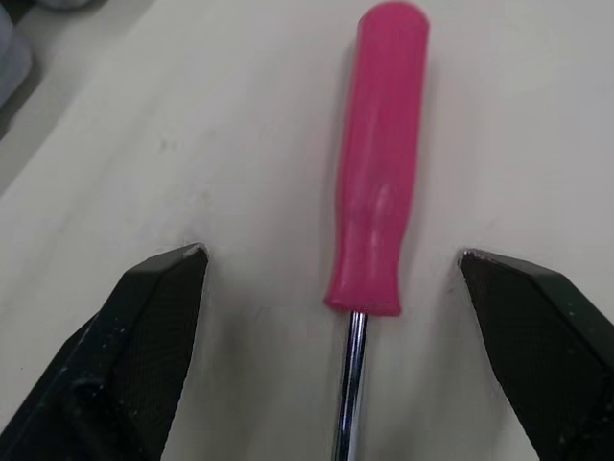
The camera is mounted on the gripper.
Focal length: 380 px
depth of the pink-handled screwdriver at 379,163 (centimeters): 9.3
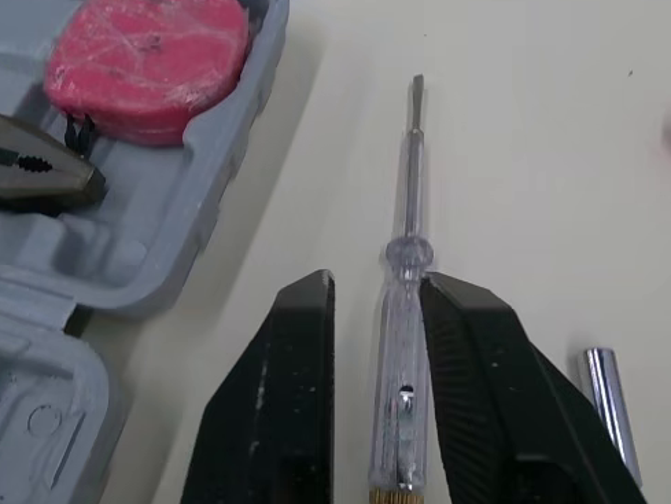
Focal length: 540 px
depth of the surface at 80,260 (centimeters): 14.6
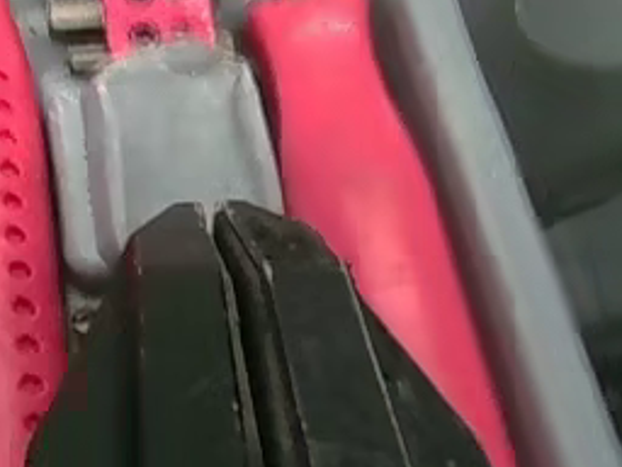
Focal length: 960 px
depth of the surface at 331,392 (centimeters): 6.7
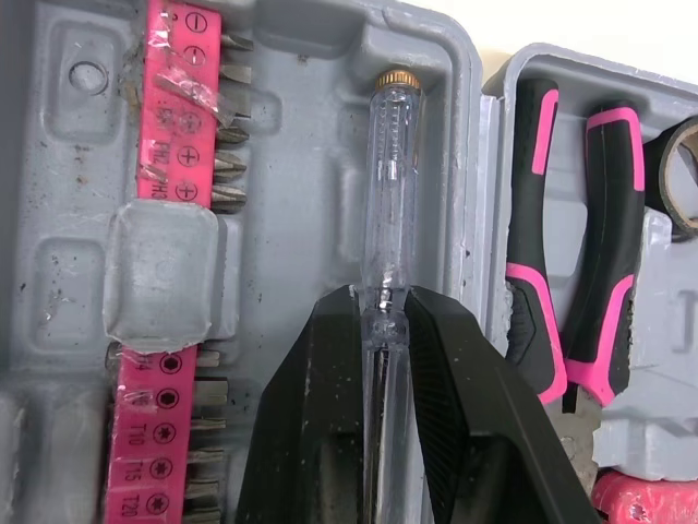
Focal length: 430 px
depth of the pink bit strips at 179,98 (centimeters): 9.8
